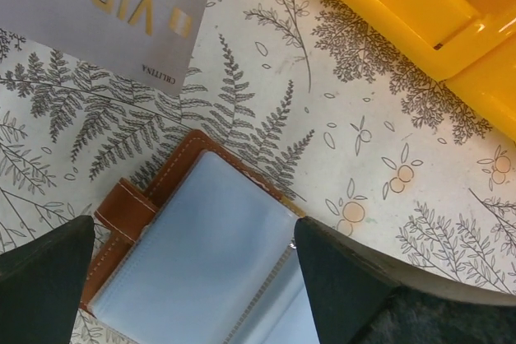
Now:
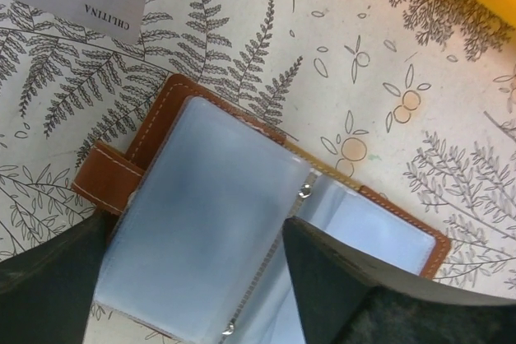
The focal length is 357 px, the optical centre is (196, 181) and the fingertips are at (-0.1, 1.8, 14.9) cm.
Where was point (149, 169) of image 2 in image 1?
[163, 207]
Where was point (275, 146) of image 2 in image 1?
[272, 200]
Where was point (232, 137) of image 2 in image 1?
[237, 188]
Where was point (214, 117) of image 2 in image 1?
[223, 169]
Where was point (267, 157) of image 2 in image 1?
[265, 209]
